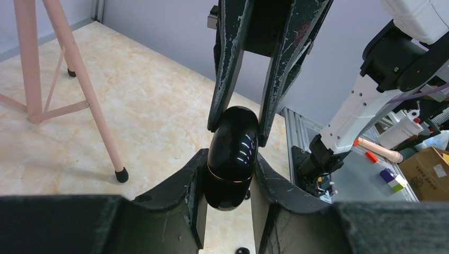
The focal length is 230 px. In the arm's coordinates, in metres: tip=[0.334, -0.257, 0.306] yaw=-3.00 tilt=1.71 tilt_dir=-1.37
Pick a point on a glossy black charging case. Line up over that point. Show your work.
Glossy black charging case: at (232, 151)
Where the gripper would land: (228, 156)
Offset right in the picture ≈ -0.011 m
Offset up in the picture ≈ -0.026 m, ignoring height (the point only appears above the landing spot because of the viewpoint)
Picture right, in the arm's axes = (cos(yaw), sin(yaw)) = (cos(-3.00), sin(-3.00)) = (-0.990, -0.141)
Picture up, in the arm's axes = (-sin(yaw), cos(yaw)) = (0.141, -0.990)
Move = offset right × picture right + offset up × picture up = -0.011 × (-0.990, -0.141) + (-0.026) × (0.141, -0.990) = (0.007, 0.027) m
Goal = tip + move = (0.334, -0.257) + (0.007, 0.027) = (0.341, -0.230) m
Length of the move = √(0.007² + 0.027²) = 0.028 m
Lined up before the move (within 0.02 m)? 0.028 ≥ 0.02, so no
